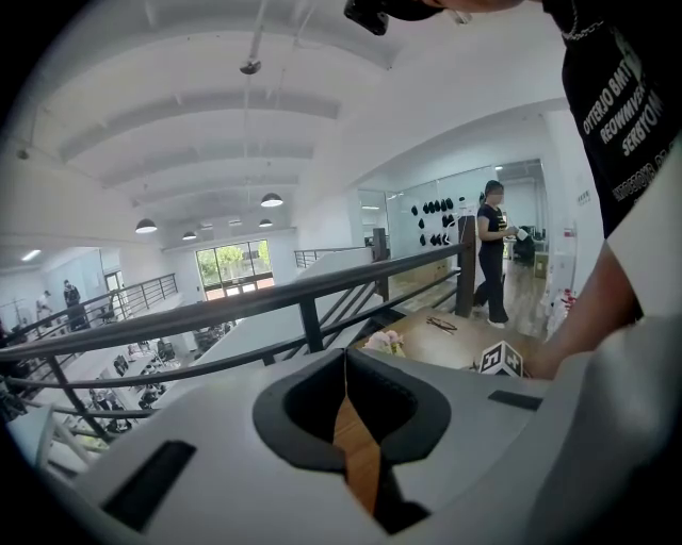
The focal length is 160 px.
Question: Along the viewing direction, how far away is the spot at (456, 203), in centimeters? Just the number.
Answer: 280.0

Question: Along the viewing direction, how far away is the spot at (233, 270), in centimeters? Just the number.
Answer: 526.0

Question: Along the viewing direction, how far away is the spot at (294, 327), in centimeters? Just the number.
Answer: 199.1

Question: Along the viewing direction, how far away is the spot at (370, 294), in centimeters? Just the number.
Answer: 254.3

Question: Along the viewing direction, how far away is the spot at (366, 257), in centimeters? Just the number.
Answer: 258.4

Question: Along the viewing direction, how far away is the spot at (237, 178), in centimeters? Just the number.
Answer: 385.0

